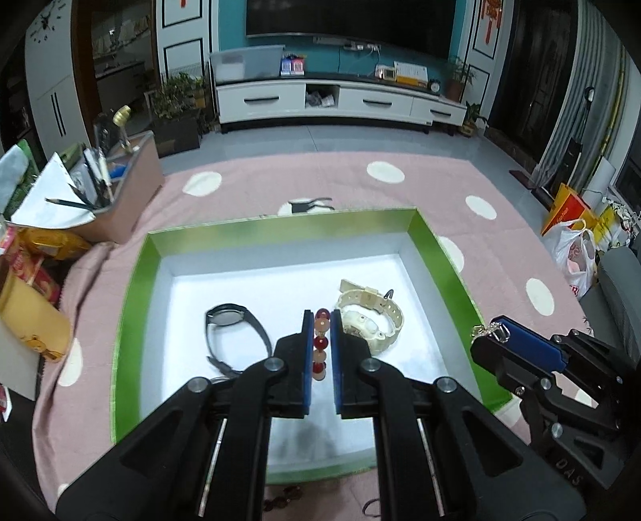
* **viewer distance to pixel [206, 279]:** 9.8 in
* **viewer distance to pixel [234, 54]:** 43.9 in
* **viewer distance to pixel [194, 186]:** 14.4 in
